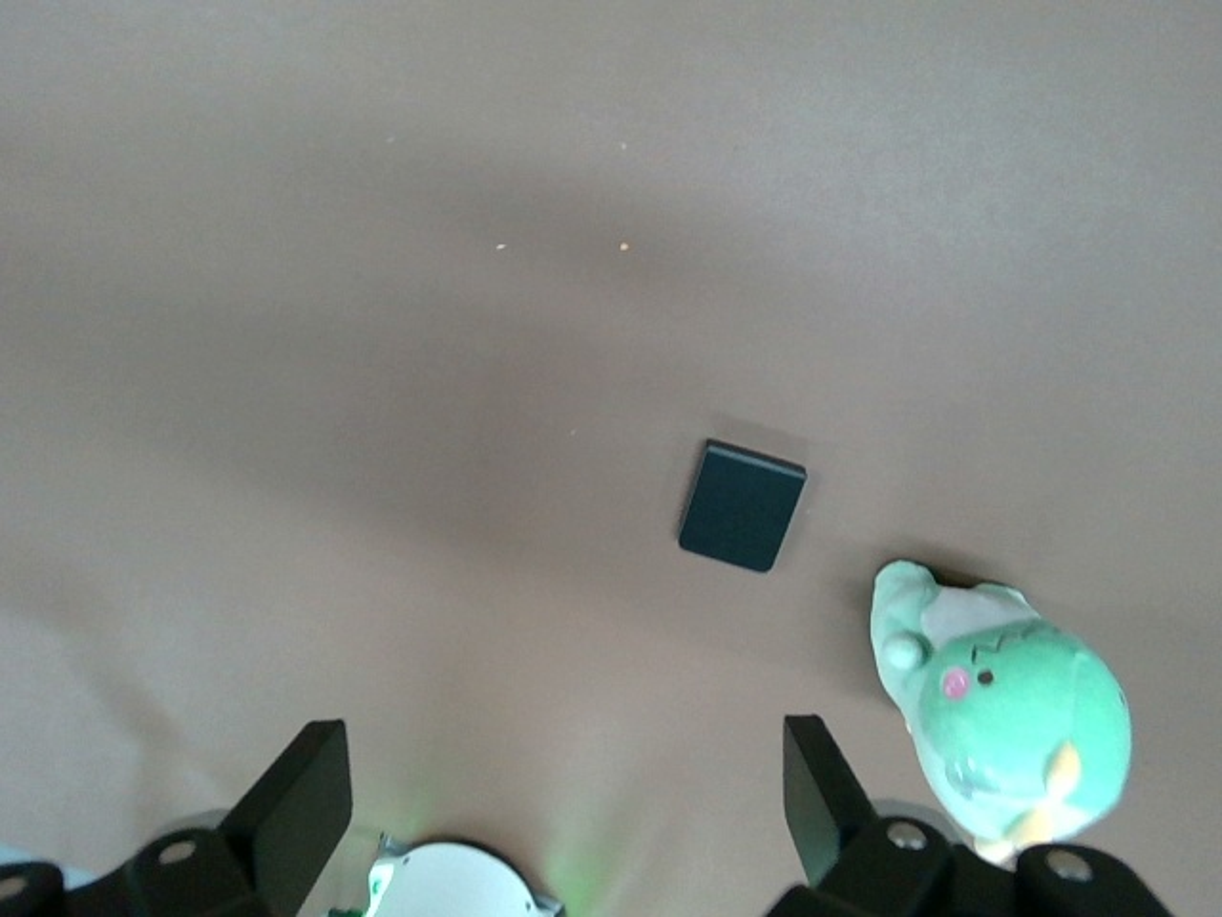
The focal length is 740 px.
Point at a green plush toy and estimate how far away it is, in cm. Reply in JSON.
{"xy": [1016, 715], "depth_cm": 36.8}
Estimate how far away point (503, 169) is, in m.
0.478
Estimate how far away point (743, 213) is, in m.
0.463
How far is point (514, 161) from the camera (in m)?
0.475
